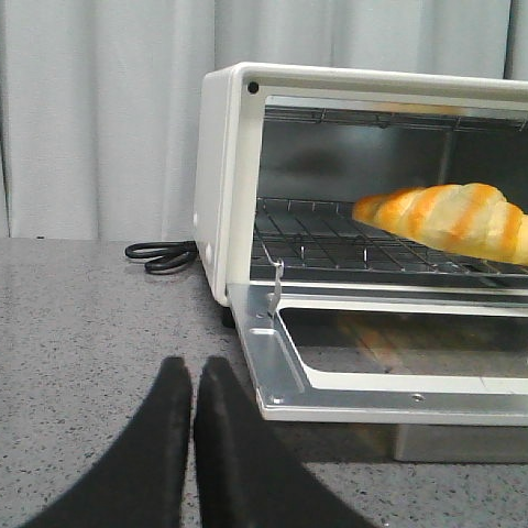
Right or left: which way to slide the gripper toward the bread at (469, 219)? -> right
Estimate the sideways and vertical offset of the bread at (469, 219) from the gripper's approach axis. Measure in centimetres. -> 20.4 centimeters right, then 5.3 centimeters down
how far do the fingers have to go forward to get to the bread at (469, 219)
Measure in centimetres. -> 28.2 centimeters
